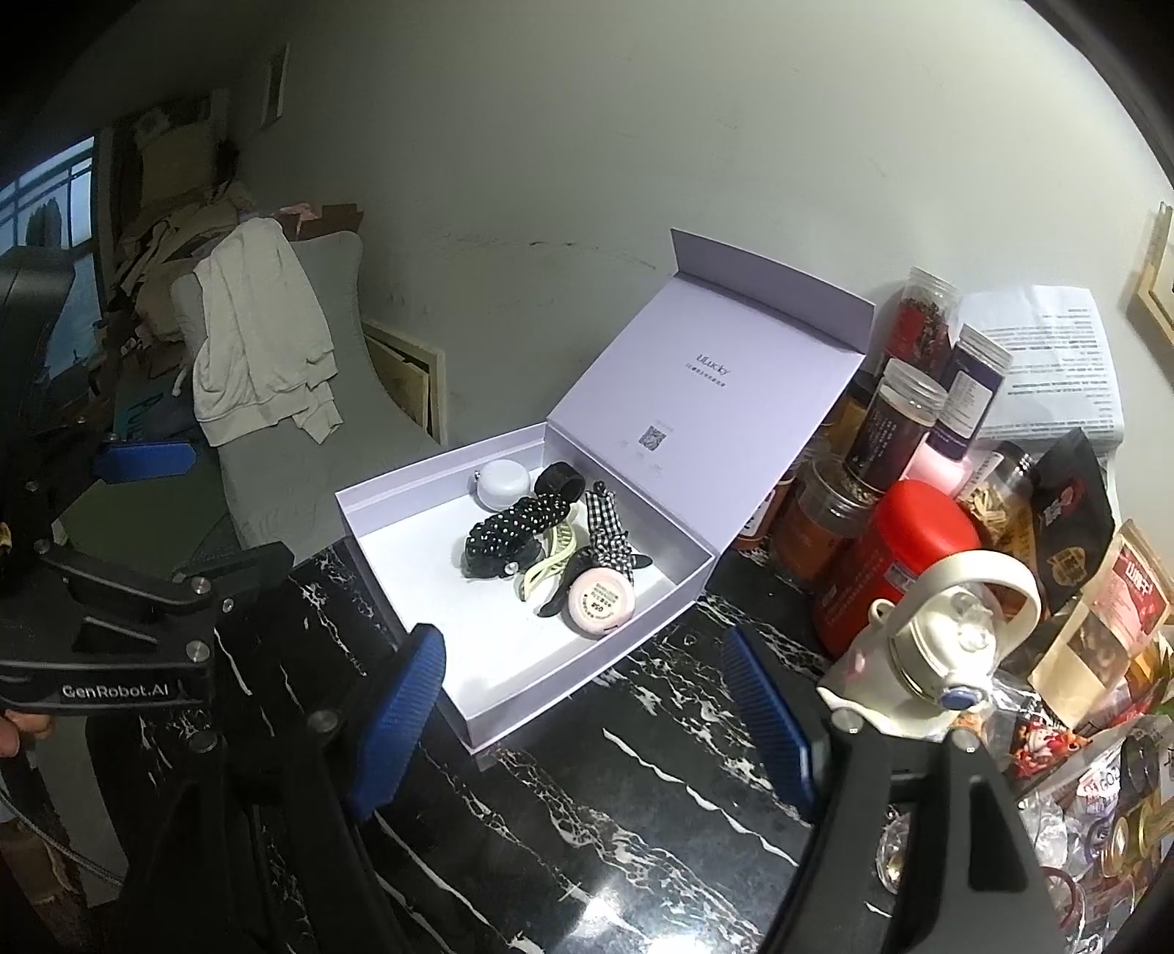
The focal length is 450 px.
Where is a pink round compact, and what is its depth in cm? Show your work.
Pixel: (601, 604)
Edge pixels: (572, 618), (629, 581)
Size in pixels = sqrt((629 - 572)**2 + (618 - 581)**2) = 68 px
Physical size ~ 5.0 cm
Distance = focal length * physical size / size in pixels = 450 * 5.0 / 68 = 33.1 cm
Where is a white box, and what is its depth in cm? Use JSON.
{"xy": [739, 356], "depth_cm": 37.9}
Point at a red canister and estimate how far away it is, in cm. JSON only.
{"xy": [915, 528], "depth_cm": 26.4}
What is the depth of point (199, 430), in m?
0.689
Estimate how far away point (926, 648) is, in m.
0.190
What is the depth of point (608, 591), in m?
0.329
